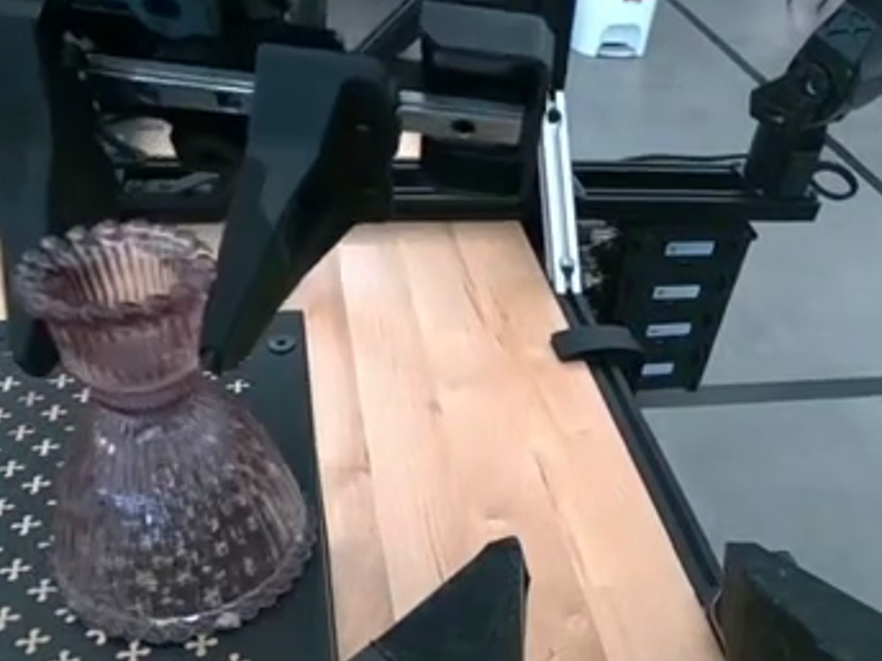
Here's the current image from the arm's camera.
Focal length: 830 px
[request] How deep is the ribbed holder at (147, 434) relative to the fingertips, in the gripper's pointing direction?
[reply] 8.5 centimeters
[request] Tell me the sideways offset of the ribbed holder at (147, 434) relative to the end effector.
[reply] 10.5 centimeters to the left
